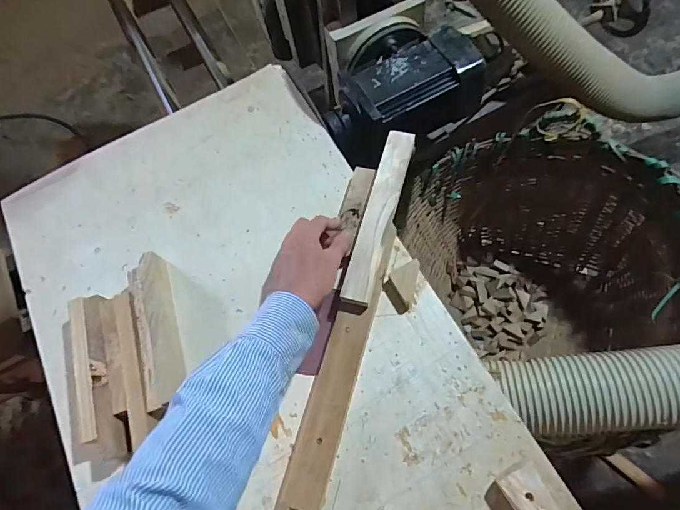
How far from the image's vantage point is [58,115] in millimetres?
2039

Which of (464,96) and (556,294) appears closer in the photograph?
(464,96)

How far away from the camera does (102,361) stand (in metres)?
0.563

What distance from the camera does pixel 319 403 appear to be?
1.727 ft

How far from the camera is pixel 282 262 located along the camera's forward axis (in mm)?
560

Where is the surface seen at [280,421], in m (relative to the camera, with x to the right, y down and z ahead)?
(-0.073, 0.209, 0.542)

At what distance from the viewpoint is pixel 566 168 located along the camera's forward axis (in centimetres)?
113.5

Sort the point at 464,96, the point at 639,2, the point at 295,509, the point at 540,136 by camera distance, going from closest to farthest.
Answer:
the point at 295,509
the point at 464,96
the point at 540,136
the point at 639,2

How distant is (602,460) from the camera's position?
1237mm

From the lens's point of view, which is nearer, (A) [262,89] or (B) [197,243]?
(B) [197,243]

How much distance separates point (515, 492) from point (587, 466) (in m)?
1.069

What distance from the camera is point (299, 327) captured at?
1.568 feet

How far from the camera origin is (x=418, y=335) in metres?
0.560

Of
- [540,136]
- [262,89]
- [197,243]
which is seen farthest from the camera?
[540,136]

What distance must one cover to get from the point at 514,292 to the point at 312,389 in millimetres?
1056

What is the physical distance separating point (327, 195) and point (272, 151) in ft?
0.408

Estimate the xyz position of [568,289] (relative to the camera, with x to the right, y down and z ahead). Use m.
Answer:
(0.757, 0.115, 1.356)

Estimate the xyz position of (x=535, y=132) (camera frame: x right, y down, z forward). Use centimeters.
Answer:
(48.5, -30.3, 102.1)

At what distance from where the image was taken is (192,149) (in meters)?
0.722

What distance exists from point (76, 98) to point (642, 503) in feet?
8.886

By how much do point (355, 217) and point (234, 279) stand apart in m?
0.197

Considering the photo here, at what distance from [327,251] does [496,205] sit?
3.379 feet

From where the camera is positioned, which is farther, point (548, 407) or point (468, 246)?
point (468, 246)
